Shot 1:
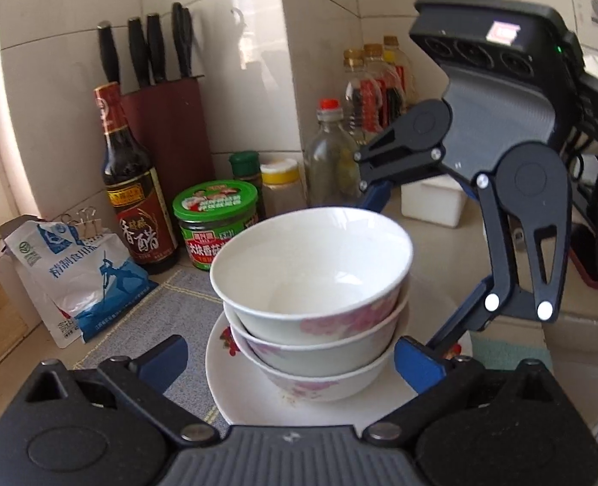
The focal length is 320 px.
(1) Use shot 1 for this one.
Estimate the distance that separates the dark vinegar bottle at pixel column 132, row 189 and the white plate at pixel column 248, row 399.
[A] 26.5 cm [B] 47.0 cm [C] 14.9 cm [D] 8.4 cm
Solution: A
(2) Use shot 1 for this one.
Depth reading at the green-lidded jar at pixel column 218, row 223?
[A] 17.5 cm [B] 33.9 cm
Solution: B
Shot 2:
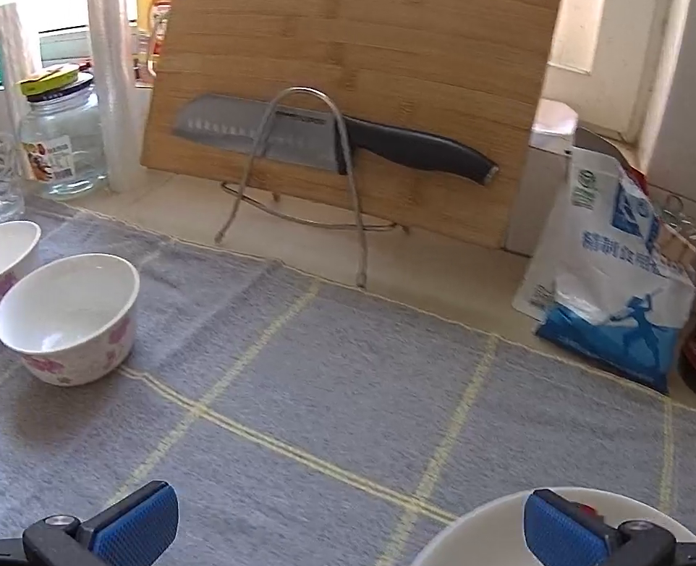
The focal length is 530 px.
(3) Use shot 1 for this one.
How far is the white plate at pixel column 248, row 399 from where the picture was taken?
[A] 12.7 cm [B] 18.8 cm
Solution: B
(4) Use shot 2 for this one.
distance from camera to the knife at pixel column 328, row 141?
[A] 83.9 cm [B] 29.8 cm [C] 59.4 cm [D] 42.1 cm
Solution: D
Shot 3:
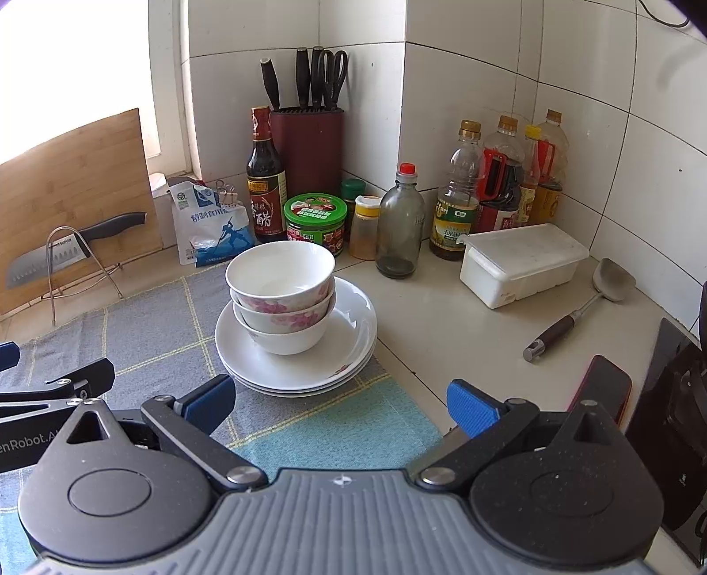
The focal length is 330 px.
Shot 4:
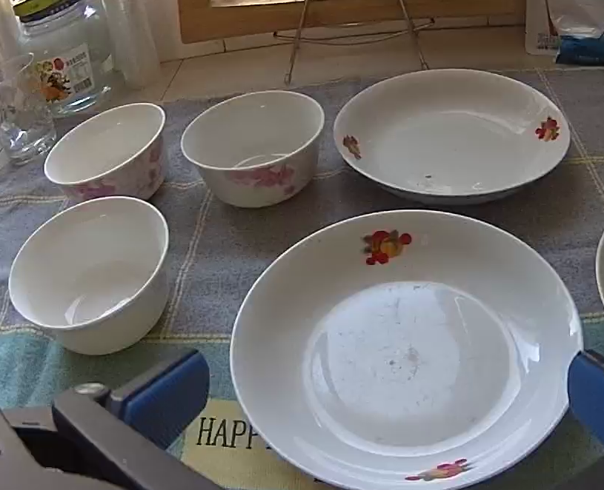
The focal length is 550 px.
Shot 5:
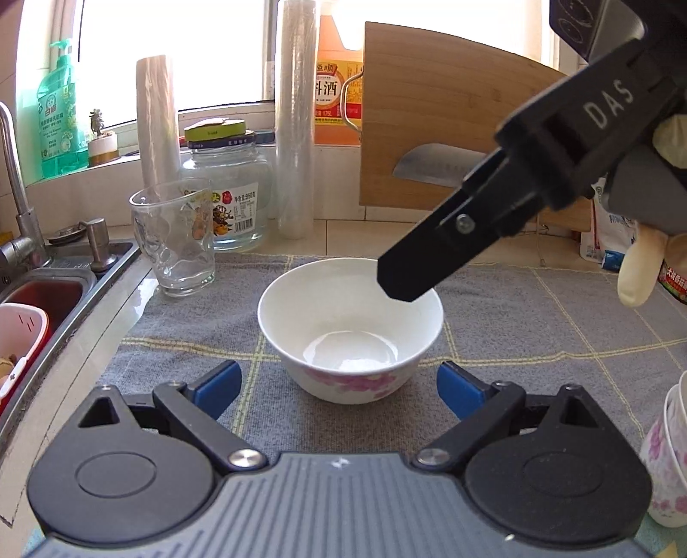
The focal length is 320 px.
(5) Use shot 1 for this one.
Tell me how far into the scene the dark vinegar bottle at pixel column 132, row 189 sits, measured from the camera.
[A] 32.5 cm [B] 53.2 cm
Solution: A
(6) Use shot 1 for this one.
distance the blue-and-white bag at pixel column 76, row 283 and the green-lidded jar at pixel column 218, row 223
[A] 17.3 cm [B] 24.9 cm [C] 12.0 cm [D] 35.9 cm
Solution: A
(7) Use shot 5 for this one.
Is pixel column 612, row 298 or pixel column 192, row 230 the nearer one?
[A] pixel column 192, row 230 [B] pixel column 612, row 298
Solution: A
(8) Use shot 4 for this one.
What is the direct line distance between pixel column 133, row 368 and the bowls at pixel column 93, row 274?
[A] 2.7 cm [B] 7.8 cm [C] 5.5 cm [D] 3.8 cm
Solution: B
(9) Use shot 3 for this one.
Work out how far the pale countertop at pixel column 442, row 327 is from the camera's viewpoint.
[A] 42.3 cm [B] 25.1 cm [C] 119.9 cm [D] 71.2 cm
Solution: A
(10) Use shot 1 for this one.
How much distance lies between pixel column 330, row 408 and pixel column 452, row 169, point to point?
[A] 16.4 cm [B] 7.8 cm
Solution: A
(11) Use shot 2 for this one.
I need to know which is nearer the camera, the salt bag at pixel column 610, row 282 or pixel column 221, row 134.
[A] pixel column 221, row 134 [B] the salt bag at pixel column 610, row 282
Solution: B
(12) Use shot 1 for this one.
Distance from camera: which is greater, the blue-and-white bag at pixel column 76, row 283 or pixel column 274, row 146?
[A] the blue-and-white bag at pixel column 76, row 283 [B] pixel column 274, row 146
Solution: B
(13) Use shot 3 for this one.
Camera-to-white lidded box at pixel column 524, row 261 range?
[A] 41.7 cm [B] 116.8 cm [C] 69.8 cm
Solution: A
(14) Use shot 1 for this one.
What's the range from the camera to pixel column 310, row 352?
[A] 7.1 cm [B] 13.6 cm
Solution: B
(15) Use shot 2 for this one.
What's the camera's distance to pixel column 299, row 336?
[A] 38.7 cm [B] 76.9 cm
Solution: A
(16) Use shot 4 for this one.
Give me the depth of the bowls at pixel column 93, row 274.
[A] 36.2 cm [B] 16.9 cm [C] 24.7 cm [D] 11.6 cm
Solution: A
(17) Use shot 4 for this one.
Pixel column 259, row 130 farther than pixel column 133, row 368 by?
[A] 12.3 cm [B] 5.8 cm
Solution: A
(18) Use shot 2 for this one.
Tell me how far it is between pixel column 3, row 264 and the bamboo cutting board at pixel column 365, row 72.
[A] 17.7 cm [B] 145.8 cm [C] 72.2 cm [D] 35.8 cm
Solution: D
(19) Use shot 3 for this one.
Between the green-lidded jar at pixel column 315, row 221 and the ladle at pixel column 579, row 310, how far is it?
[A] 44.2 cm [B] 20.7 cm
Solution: A
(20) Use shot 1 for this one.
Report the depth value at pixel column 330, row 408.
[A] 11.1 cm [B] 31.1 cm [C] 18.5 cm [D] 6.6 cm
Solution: C
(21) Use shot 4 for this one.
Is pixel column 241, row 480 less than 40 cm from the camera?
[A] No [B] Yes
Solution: B
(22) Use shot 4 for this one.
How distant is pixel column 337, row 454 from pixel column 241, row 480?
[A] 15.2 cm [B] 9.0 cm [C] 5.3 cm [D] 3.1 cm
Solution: C
